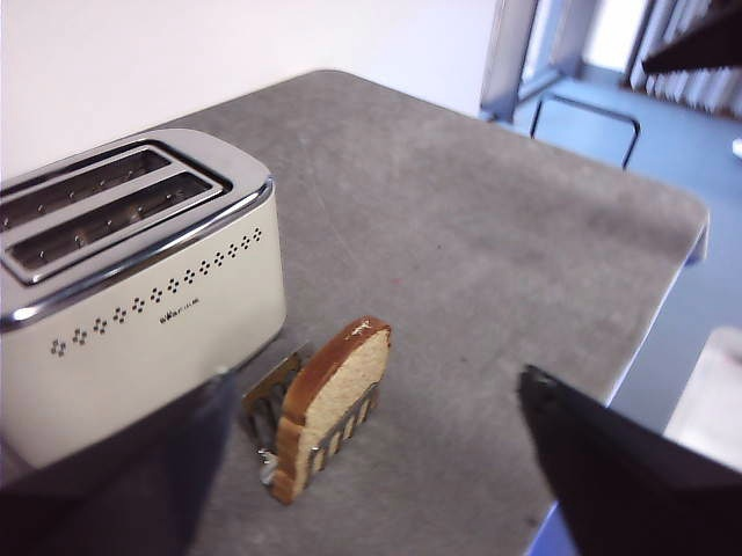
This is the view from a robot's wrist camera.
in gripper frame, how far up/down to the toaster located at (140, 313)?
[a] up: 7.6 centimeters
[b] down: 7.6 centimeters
b
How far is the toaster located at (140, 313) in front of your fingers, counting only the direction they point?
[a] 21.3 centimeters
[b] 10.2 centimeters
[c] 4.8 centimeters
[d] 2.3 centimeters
a
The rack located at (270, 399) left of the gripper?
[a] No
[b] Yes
b
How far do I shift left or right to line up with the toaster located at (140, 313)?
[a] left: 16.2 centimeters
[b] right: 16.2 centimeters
a
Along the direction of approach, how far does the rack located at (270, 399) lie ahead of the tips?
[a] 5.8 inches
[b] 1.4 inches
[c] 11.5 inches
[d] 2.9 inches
c
